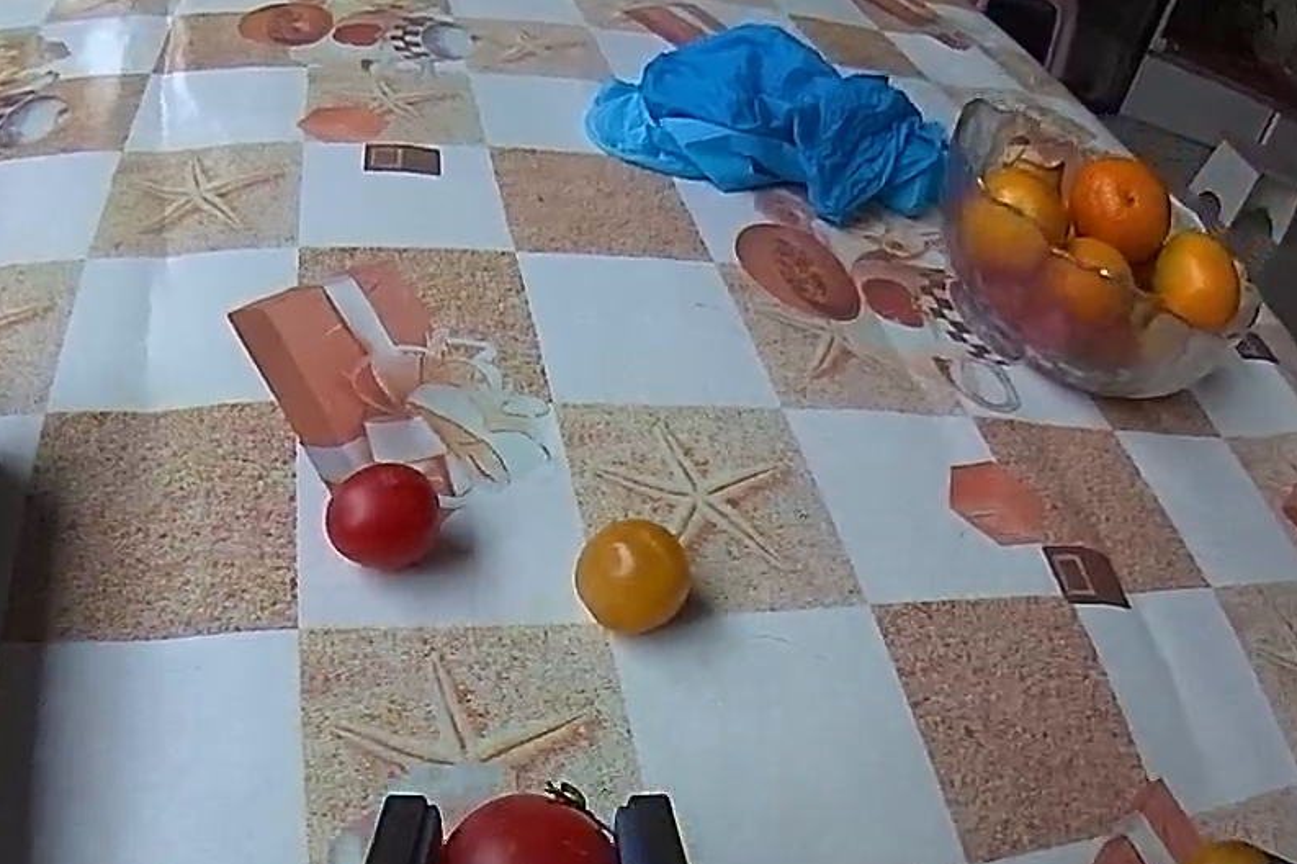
Q1. Teleop here, how wide is the small red tomato located at (386, 516) so I can set the jaws?
A1. 2.4 cm

Q2. depth of the orange located at (1122, 205)
A2. 29.3 cm

